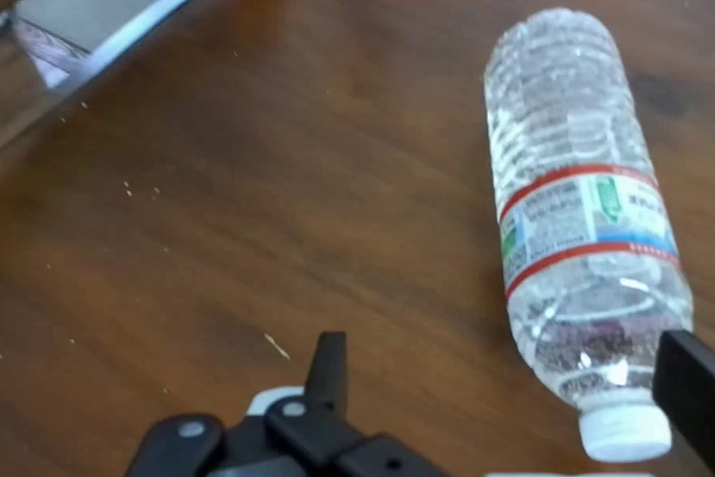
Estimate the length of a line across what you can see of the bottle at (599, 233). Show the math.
Real size ≈ 6.0 cm
Endpoints: (503, 263), (665, 214)
Apparent size = √((665 - 503)² + (263 - 214)²) = 169 px
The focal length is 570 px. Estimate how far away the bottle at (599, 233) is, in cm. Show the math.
Depth = focal length · real size / apparent size = 570 · 6.0 / 169 = 20.2 cm
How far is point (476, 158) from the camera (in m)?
0.299
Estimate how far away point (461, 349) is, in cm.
24.2
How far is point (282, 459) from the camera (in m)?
0.109
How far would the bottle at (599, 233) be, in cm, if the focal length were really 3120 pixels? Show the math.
Depth = focal length · real size / apparent size = 3120 · 6.0 / 169 = 110.8 cm
